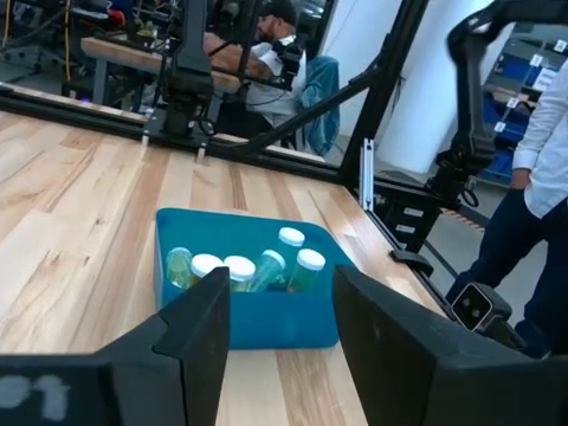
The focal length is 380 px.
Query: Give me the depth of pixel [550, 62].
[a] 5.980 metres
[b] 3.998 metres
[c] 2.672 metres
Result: b
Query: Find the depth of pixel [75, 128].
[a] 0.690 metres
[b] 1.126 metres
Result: a
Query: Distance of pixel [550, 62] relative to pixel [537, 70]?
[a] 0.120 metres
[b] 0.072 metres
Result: a
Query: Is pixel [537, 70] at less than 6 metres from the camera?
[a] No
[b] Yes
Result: b
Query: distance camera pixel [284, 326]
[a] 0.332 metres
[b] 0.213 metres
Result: a
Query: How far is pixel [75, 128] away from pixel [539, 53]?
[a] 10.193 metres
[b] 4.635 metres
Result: b
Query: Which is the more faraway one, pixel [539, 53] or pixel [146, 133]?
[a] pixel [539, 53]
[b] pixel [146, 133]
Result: a
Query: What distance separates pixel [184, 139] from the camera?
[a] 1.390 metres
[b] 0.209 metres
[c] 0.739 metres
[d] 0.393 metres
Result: c
